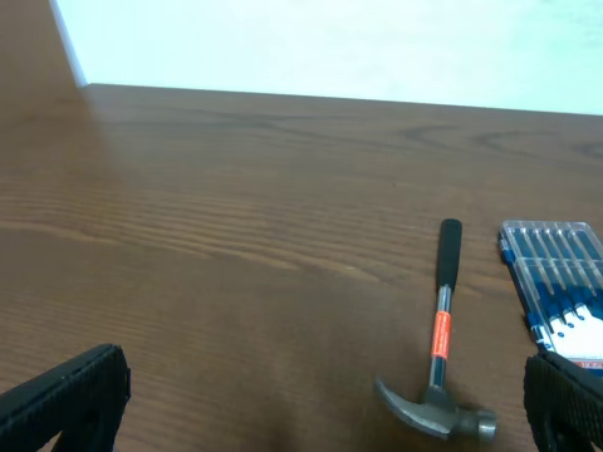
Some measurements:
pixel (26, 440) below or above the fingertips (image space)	below
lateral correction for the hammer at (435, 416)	right
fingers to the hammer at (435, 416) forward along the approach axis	7.6 centimeters
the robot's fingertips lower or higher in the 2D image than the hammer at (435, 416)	higher
